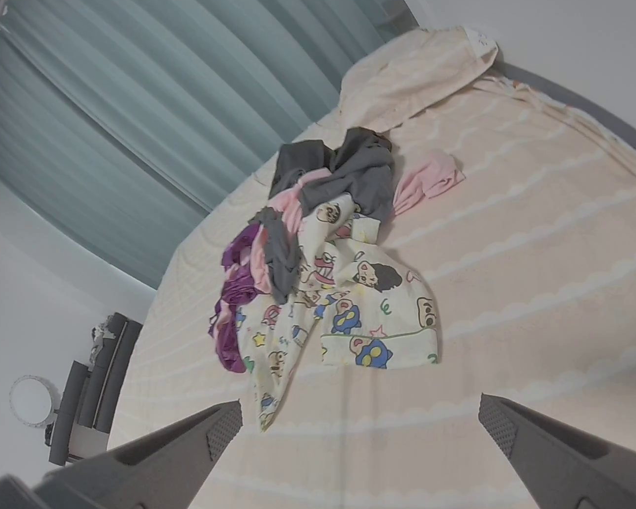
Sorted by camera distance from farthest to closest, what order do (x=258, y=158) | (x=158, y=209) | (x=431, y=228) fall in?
(x=158, y=209) > (x=258, y=158) > (x=431, y=228)

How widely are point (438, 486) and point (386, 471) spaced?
2.11 inches

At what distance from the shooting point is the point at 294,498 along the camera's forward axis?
0.226m

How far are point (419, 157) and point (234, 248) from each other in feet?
1.262

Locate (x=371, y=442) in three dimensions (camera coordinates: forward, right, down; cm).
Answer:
(21.5, 5.0, 19.1)

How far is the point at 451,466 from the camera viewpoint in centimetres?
15.4

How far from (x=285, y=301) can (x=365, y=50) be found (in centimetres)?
144.1

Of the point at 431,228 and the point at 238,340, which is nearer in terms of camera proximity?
the point at 431,228

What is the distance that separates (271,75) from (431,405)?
5.007 ft

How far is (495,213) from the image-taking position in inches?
10.54

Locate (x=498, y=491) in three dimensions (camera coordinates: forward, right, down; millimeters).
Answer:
(117, 136, 185)

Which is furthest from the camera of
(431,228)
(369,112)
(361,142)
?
(369,112)

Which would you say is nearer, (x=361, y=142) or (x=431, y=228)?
(x=431, y=228)

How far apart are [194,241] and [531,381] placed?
5.098 feet

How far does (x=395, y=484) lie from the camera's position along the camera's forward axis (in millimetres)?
174

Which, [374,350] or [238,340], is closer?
[374,350]

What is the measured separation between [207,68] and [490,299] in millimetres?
1627

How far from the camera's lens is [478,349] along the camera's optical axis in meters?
0.200

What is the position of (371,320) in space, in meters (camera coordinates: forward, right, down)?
(0.308, 0.067, 0.082)

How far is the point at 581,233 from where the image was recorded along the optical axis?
177mm

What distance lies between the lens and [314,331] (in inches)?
14.36

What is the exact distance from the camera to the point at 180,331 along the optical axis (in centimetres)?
78.8

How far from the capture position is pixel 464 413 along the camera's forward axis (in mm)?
175
